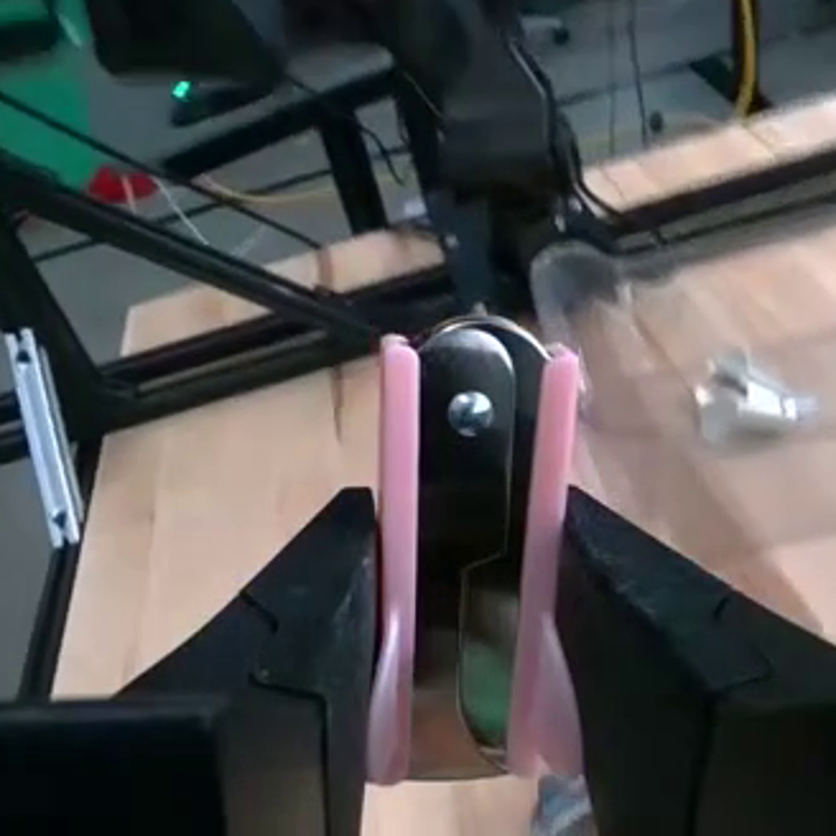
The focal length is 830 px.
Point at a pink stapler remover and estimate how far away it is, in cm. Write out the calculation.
Location: (472, 712)
Opposite edges: (474, 314), (474, 776)
Size in the image = 776 - 314 = 462 px
True size ≈ 5.8 cm
Depth = focal length × true size / size in the image = 830 × 5.8 / 462 = 10.4 cm
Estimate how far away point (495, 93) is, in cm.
52.3
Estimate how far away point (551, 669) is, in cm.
9.7
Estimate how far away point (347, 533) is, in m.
0.089
